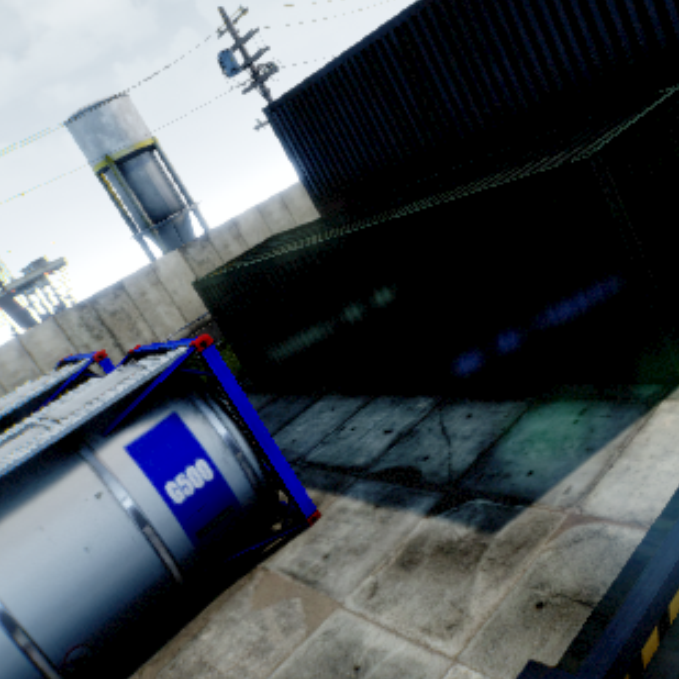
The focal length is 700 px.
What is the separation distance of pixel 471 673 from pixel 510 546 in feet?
5.08

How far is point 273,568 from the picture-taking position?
9466 mm

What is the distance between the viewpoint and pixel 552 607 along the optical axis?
20.2 feet

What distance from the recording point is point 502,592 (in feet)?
21.9

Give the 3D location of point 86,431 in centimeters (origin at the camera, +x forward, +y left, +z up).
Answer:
(905, 303, -113)

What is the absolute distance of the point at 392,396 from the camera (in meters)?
12.7

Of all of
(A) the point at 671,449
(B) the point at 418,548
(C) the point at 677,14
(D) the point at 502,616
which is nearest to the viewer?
(D) the point at 502,616

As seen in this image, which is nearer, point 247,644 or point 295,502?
point 247,644

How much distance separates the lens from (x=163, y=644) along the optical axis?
9215 mm

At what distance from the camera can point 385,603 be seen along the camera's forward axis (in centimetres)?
752

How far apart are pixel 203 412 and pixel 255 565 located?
2254 mm

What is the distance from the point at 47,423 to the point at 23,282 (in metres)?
81.0

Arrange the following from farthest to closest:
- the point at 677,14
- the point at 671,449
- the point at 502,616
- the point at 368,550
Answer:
1. the point at 677,14
2. the point at 368,550
3. the point at 671,449
4. the point at 502,616

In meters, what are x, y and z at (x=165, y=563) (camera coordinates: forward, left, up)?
(9.01, 2.08, -2.76)

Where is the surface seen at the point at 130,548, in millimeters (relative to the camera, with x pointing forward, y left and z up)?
(8740, 2421, -2476)

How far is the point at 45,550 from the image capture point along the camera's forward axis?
27.3 feet

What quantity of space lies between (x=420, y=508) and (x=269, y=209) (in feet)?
70.7

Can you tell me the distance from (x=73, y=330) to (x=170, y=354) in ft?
54.1

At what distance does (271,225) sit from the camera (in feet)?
94.3

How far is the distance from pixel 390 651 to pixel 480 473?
2709 mm

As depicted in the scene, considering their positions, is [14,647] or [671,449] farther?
[14,647]

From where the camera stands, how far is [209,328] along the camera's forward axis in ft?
89.1

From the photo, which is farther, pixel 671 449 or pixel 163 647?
pixel 163 647
